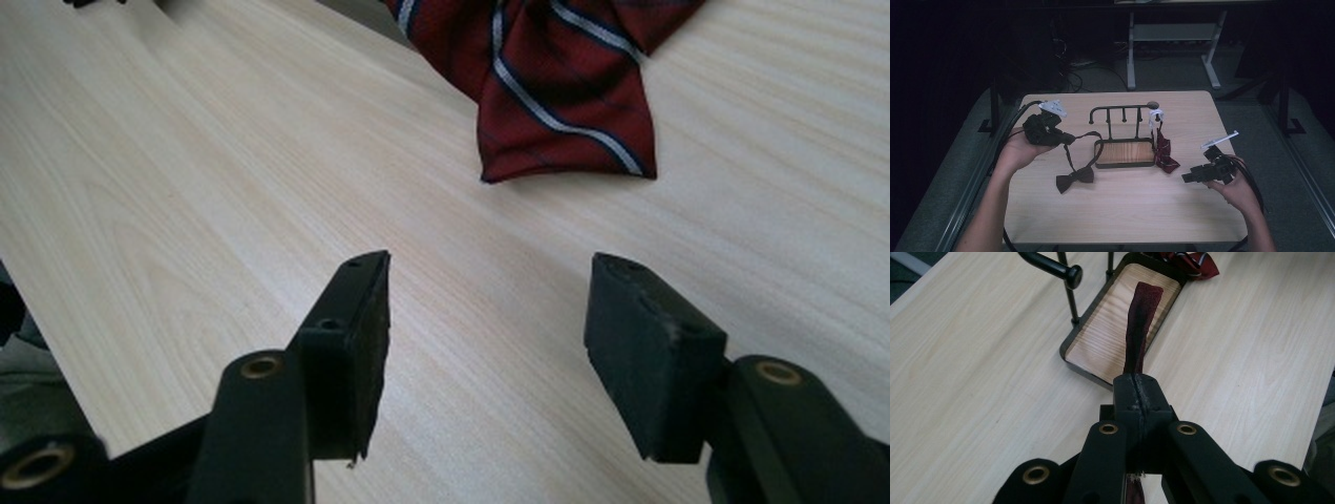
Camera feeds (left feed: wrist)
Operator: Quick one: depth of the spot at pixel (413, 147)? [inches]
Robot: 7.6
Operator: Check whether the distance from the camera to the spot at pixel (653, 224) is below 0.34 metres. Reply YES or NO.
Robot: YES
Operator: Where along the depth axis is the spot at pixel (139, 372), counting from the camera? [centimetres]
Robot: 21.1
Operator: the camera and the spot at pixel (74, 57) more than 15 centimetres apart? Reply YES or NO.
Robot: YES
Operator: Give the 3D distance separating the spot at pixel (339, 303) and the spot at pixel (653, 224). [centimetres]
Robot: 11.7
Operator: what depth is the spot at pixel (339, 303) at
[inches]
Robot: 3.1
